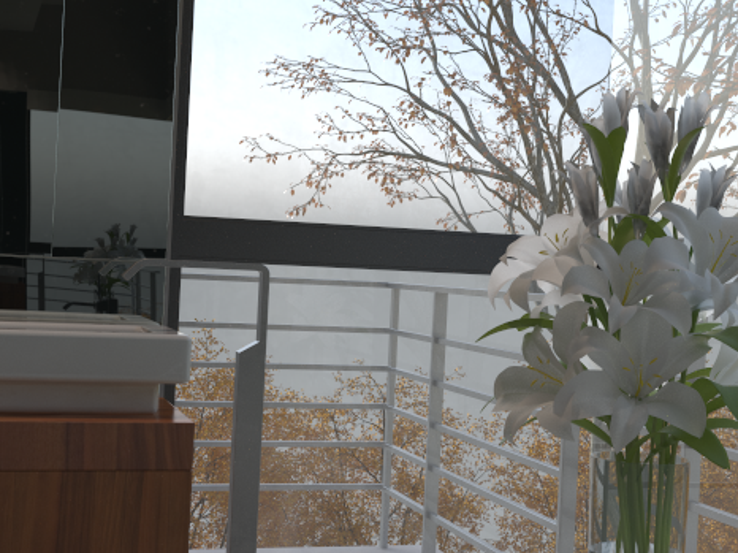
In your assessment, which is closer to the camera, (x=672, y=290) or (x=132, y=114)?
(x=672, y=290)

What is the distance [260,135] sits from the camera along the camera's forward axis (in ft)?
18.0

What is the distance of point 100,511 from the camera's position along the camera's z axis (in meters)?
2.44

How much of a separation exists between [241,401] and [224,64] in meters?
2.85

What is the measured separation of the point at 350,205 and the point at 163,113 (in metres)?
2.65

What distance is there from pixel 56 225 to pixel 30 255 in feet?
0.26

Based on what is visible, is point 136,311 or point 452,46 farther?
point 452,46

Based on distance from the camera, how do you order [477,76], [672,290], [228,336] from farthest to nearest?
[477,76] → [228,336] → [672,290]

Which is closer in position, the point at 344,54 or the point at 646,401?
the point at 646,401

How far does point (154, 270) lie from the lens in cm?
292

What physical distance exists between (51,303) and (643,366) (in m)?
1.40

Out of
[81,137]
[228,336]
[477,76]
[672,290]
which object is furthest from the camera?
[477,76]

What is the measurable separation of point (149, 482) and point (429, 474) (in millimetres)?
6551

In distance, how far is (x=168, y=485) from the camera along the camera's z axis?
2.47m

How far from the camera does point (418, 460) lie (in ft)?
28.3

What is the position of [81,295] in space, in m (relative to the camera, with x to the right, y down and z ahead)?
(-0.58, 0.04, 2.88)

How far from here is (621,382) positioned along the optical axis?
6.20ft

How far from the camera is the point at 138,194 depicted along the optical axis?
2907 mm

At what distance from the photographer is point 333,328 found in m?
9.08

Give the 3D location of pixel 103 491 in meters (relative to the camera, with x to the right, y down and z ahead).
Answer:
(-0.45, 0.37, 2.44)

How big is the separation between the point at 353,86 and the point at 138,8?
274cm

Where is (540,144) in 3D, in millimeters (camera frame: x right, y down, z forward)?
(2836, -2169, 23006)

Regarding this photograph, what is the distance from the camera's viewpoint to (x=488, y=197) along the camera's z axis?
5.80m
